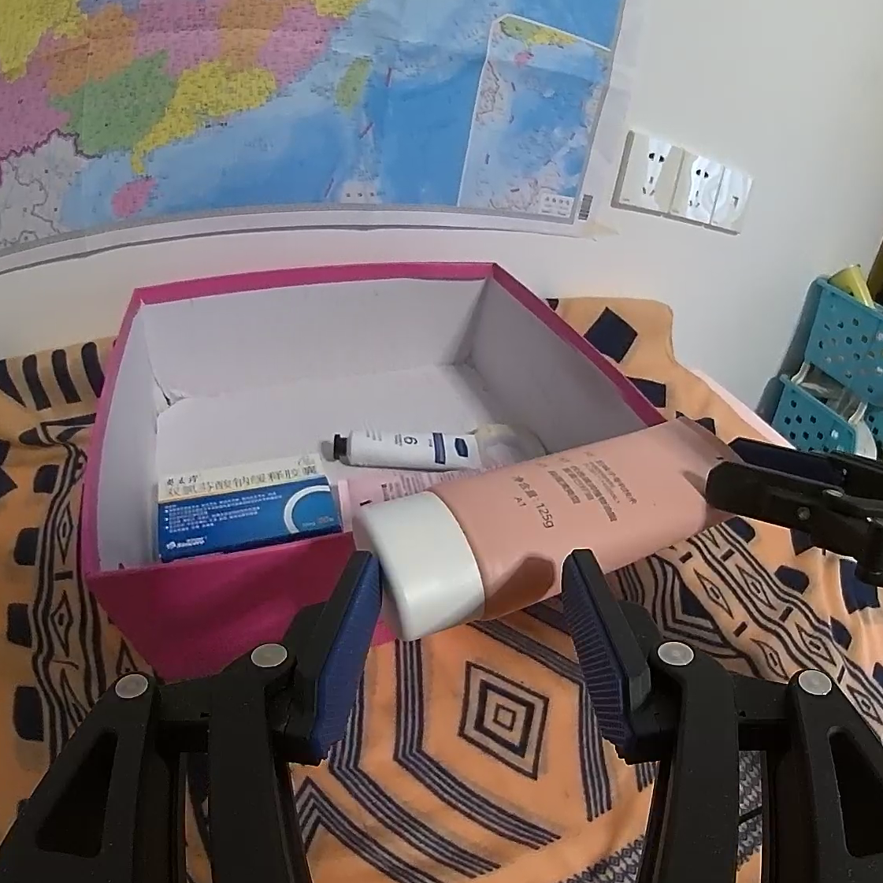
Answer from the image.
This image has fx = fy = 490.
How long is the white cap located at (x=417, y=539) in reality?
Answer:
0.037 meters
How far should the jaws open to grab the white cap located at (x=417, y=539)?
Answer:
0.023 meters
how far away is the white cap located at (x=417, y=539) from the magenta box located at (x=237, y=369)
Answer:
0.296 meters
